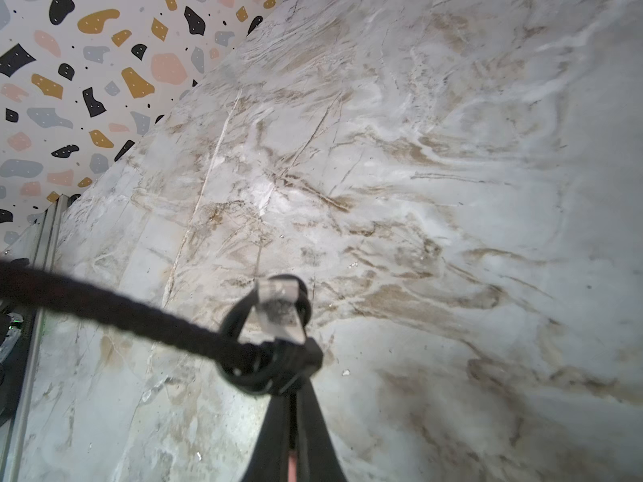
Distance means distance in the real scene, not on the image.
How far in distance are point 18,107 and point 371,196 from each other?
60.4cm

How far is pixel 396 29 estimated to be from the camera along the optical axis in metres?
0.287

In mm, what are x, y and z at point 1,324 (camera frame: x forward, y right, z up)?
(270, -365, -89)

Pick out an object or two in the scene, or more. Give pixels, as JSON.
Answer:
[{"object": "clear tag", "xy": [278, 308]}]

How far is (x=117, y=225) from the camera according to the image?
330mm

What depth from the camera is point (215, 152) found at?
0.317m

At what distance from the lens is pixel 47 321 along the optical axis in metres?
0.288

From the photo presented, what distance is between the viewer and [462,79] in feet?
0.710

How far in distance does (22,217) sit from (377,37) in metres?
0.688

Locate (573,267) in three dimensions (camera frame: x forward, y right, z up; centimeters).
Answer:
(13.5, 11.2, -1.1)

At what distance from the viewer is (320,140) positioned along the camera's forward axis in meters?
0.247

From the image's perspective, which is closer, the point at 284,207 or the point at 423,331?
the point at 423,331

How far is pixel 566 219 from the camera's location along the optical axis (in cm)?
14.5

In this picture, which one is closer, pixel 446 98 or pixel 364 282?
pixel 364 282

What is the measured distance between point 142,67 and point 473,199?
1.919ft

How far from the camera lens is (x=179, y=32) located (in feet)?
1.544

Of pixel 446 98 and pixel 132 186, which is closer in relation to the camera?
pixel 446 98

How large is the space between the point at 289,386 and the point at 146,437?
16.5 cm
